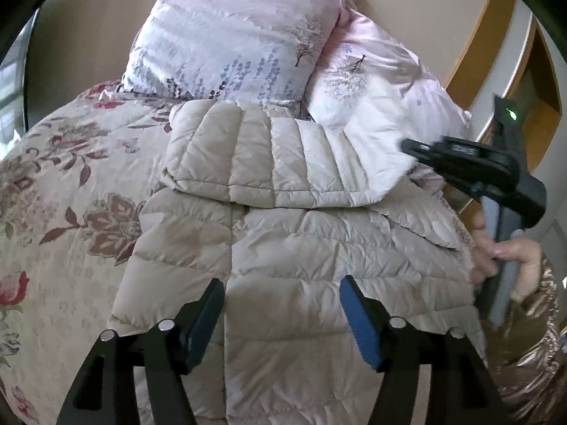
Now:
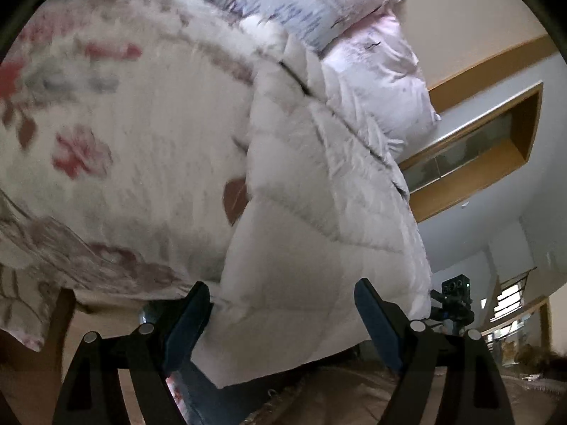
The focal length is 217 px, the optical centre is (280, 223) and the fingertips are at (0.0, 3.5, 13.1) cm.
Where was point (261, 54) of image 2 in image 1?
[158, 187]
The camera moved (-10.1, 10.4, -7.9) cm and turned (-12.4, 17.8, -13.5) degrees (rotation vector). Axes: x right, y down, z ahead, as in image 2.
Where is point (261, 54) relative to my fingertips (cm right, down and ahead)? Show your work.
In image 1: (158, 187)
Lens distortion: large, but it mostly cancels out here
Without the rotation = (158, 187) rotated by (12.4, -17.8, 13.5) degrees = (53, 68)
Shift in x = 53 − 261 = -208 px
Pixels from centre = 53 − 280 = -227 px
Depth = (focal length × move right − pixels from centre × move ahead) / shift = (217 × (-10.1) − (-227) × (-7.9)) / (-208) = (-2191.7 − 1793.3) / (-208) = -3985 / (-208) = 19.2 cm
Right of the camera ≈ -2.2 cm
Down from the camera ≈ -19.4 cm
From the fingertips = (right, down, depth) − fingertips = (-2.2, -19.4, 19.2) − (0.0, 3.5, 13.1) = (-2.2, -22.9, 6.1) cm
If I closed now, would that point be between the fingertips? no
